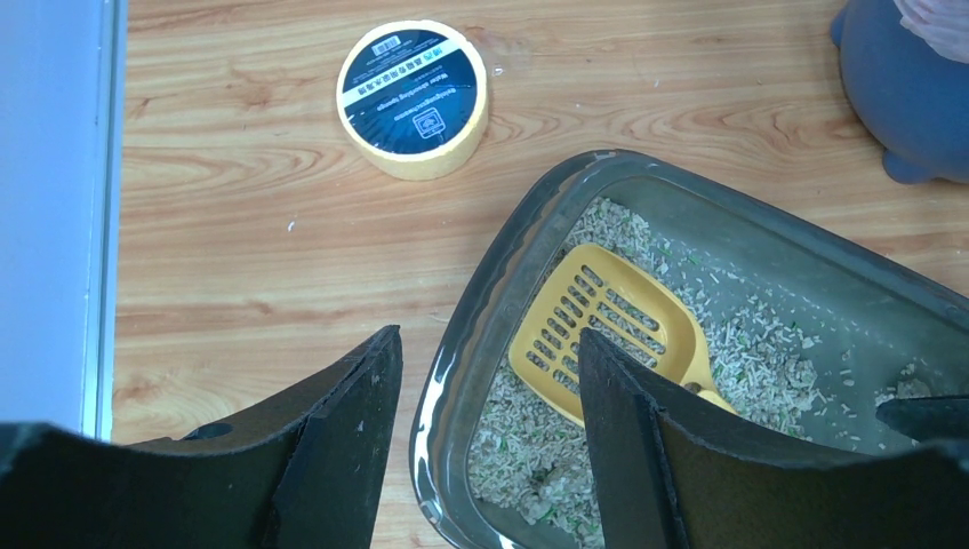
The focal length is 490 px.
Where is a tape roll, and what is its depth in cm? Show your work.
Position in the image: (411, 85)
Edge pixels: (337, 100), (487, 100)
Size in pixels = 487 - 337 = 150 px
Physical size ~ 10.4 cm
Depth = focal length * physical size / size in pixels = 490 * 10.4 / 150 = 34.0 cm
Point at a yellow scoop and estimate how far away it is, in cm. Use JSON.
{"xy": [600, 294], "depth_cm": 33.1}
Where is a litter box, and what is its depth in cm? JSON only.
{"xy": [889, 319], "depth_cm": 31.5}
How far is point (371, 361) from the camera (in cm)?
11.0
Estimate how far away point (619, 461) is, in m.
0.102
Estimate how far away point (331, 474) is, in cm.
8.1
